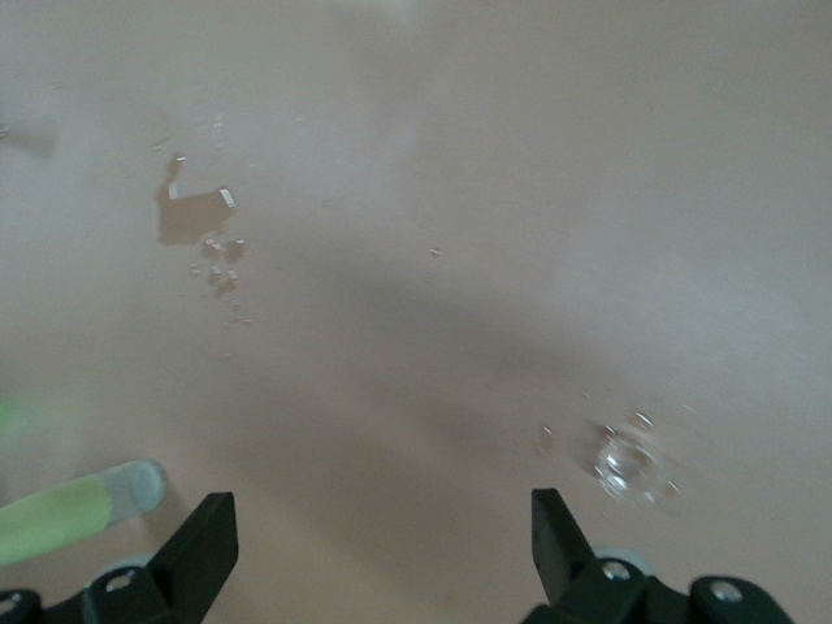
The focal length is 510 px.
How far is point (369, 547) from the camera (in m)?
0.578
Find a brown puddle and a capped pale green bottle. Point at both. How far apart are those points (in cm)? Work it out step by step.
Brown puddle: at (195, 215), depth ~ 67.5 cm
Capped pale green bottle: at (78, 510), depth ~ 57.7 cm
Offset across the image ~ 37.3 cm
Depth offset = 67.5 - 57.7 = 9.8 cm
Total distance = sqrt(offset across the image**2 + depth offset**2) = sqrt(37.3**2 + 9.8**2) = 38.6 cm
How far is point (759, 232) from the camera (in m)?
0.440
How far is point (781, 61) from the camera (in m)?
0.434
